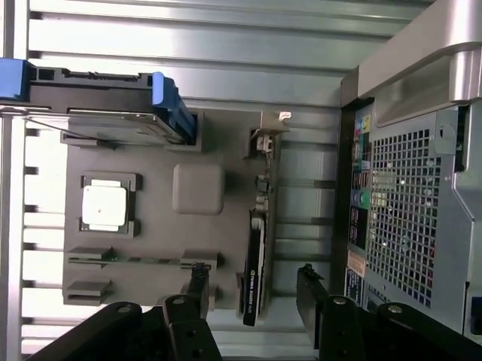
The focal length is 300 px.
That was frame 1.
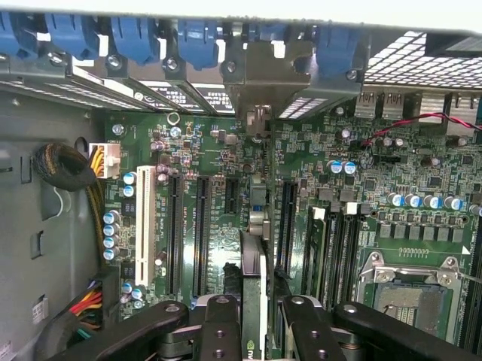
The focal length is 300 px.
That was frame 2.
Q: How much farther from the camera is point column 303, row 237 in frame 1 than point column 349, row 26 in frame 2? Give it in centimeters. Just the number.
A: 25.7
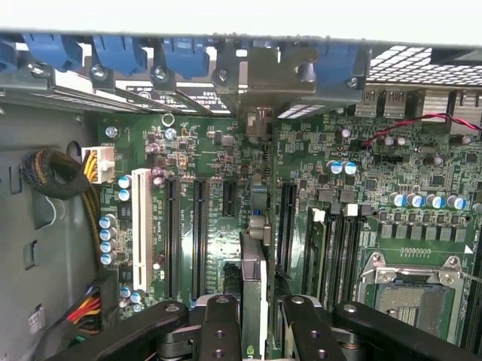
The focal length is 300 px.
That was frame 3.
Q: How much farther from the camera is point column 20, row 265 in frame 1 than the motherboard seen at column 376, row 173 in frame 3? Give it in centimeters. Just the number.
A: 10.2
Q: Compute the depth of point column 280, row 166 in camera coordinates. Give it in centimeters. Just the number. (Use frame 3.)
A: 20.8
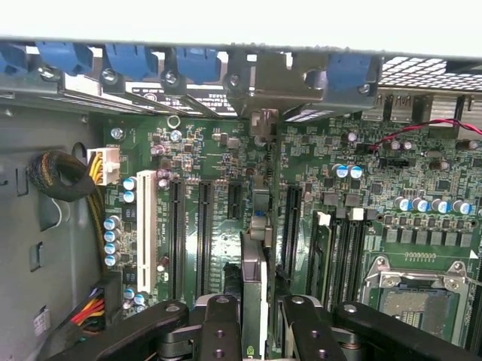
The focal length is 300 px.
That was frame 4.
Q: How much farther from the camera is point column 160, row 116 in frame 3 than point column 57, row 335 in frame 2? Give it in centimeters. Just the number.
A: 3.7
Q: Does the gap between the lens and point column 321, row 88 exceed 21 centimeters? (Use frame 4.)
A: No.
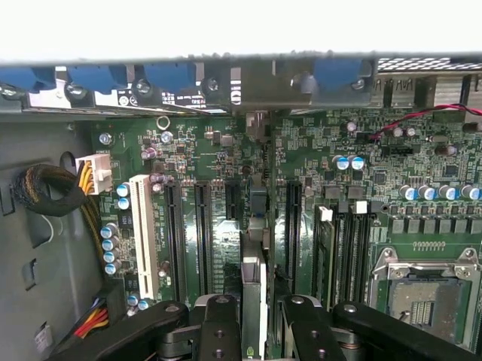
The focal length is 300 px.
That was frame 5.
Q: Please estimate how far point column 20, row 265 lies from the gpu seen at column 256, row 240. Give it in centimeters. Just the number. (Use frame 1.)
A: 25.8
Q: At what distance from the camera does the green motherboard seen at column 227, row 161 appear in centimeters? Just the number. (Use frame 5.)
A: 19.9
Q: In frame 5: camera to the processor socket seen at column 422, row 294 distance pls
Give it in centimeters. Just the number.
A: 21.0
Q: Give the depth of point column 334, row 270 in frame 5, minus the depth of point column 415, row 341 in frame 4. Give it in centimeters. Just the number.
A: 12.8
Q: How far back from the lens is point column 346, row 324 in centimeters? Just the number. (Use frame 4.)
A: 9.5
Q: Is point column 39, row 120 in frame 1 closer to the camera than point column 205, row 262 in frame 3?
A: Yes.
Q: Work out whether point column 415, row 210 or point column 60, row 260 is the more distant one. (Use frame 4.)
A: point column 415, row 210
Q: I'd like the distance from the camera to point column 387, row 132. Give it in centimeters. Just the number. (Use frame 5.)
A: 18.5
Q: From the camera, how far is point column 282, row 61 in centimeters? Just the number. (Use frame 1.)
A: 31.0
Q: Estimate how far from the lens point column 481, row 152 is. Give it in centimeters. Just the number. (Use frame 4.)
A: 20.1
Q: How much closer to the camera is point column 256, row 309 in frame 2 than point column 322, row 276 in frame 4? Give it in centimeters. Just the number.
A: 8.2
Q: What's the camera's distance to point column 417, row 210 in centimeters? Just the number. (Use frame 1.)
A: 19.8
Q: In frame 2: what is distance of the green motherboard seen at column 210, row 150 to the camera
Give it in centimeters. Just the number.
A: 21.3
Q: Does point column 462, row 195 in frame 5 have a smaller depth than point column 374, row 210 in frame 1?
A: Yes.
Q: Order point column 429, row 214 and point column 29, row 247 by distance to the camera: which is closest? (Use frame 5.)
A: point column 29, row 247
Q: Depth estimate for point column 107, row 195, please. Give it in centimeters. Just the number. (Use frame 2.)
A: 21.9
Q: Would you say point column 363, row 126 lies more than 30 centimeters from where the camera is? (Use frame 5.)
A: No.
